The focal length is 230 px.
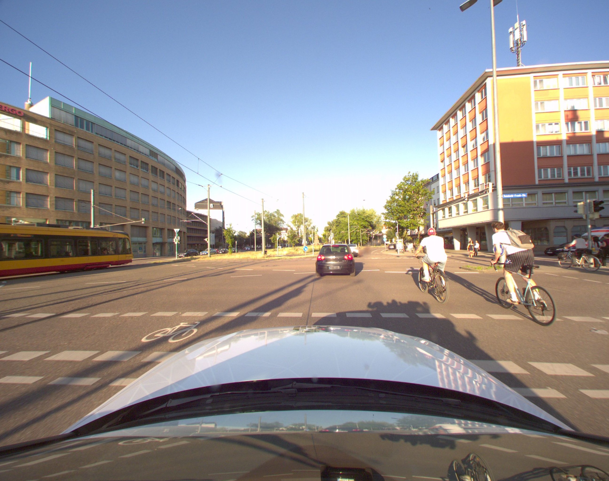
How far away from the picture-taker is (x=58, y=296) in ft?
24.1

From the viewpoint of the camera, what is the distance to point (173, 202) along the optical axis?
202 ft

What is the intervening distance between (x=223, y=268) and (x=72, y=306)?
31.4 ft

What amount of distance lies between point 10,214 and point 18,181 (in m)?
4.78

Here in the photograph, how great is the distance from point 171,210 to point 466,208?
65.6 meters

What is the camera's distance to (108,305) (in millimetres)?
6041

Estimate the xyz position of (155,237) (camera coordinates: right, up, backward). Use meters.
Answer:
(-36.24, 0.43, -53.92)

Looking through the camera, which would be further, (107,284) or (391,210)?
(391,210)

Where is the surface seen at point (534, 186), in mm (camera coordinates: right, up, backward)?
(27314, 6317, -27603)

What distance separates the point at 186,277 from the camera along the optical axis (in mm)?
11129

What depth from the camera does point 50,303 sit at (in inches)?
259

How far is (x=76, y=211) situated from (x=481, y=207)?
62.2 metres

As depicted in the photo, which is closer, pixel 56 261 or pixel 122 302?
pixel 122 302

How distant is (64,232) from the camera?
1648cm

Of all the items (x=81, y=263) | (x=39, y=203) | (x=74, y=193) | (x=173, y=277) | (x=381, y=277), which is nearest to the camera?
(x=381, y=277)

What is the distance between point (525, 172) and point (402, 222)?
16.5 meters

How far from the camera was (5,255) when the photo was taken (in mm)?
13313

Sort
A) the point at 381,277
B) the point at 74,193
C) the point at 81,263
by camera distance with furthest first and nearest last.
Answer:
the point at 74,193, the point at 81,263, the point at 381,277

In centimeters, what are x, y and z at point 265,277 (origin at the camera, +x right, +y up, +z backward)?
(-197, -171, -1037)

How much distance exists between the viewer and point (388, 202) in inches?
1952

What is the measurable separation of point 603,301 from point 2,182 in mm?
55866

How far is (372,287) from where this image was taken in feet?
24.5

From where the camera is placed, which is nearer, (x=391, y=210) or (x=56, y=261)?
(x=56, y=261)
